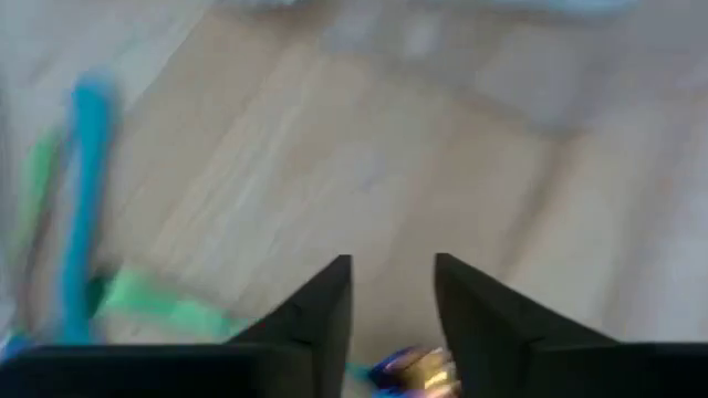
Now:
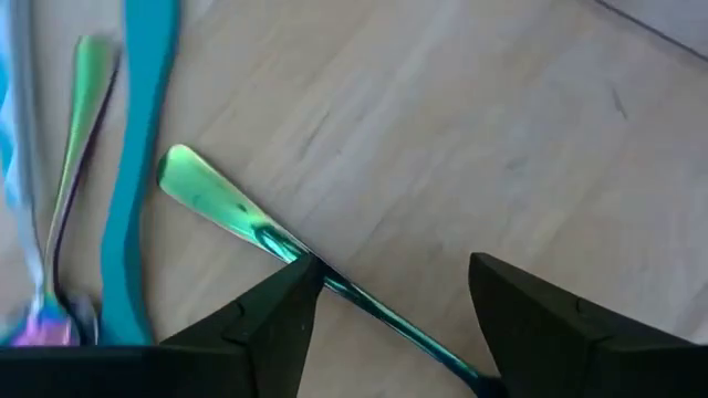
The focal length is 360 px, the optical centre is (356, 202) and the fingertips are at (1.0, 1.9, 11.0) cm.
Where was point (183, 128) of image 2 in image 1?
[114, 213]
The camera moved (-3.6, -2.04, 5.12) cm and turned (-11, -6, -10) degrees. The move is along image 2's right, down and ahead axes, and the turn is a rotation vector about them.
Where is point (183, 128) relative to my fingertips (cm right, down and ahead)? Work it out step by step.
Match in image 1: (114, 213)
Lens distortion: small, but the parallax is too slight for a reliable depth
Estimated depth ≈ 10.8 cm
Right of the camera = (x - centre x) * depth / focal length = (183 - 356) * 10.8 / 360 = -5.2 cm
Down from the camera = (y - centre y) * depth / focal length = (128 - 202) * 10.8 / 360 = -2.2 cm
Offset = (right, down, depth) - fingertips = (-5.2, -2.2, 10.8) - (1.0, 1.9, 11.0) = (-6.2, -4.1, -0.2) cm
Between the fingers? no
